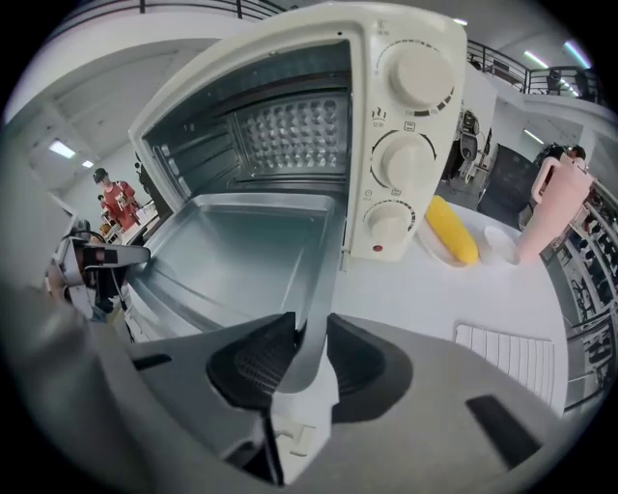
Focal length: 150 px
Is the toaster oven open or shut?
Open
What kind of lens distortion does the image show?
Strong fisheye distortion
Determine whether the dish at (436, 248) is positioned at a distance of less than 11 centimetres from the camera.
No
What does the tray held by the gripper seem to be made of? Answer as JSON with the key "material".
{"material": "metal"}
